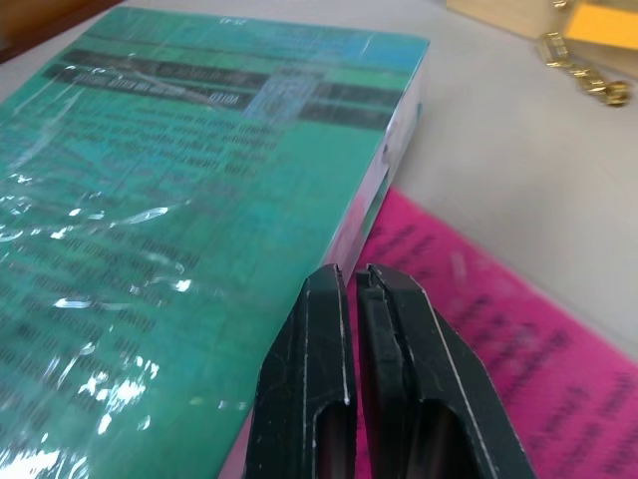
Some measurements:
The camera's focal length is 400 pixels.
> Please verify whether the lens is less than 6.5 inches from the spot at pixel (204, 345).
Yes.
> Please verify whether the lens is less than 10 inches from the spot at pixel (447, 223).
Yes.
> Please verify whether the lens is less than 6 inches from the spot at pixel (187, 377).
Yes.
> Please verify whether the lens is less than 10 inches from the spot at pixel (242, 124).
Yes.
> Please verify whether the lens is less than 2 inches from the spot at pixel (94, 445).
No.
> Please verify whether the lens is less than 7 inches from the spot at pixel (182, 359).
Yes.
